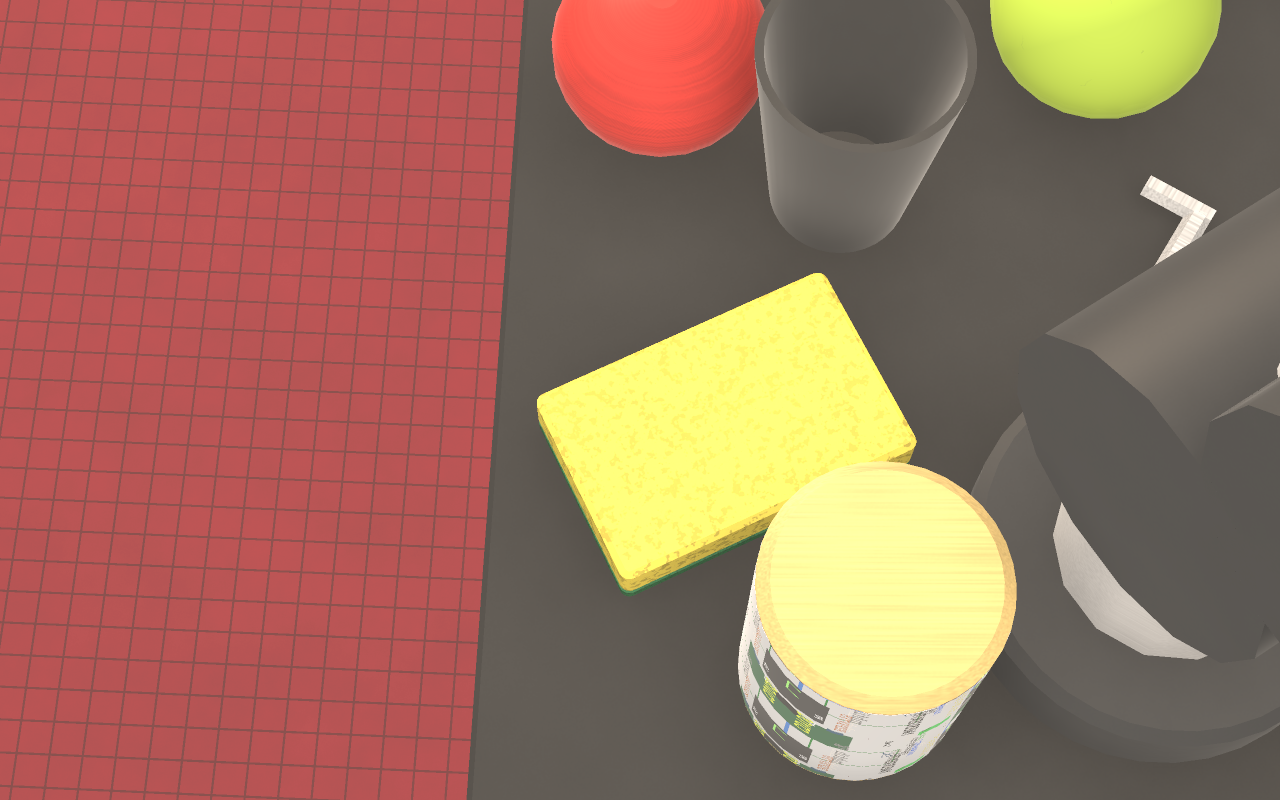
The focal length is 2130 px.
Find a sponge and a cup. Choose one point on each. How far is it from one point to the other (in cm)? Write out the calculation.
Sponge: at (719, 430), depth ≈ 70.3 cm
Cup: at (857, 99), depth ≈ 74.6 cm
Difference across the image ≈ 12.6 cm
Depth difference = 74.6 - 70.3 = 4.3 cm
Straight-line distance = sqrt(difference across the image^2 + depth difference^2) = sqrt(12.6^2 + 4.3^2) = 13.3 cm
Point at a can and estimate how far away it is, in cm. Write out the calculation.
Position in the image: (872, 618)
Opposite edges: (760, 547), (975, 690)
Apparent size = sqrt((975 - 760)^2 + (690 - 547)^2) = 258 px
Real size ≈ 7.2 cm
Depth = focal length * real size / apparent size = 2130 * 7.2 / 258 = 59.4 cm
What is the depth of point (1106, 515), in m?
0.564
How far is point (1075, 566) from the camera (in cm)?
65.6
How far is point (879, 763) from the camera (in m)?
0.657
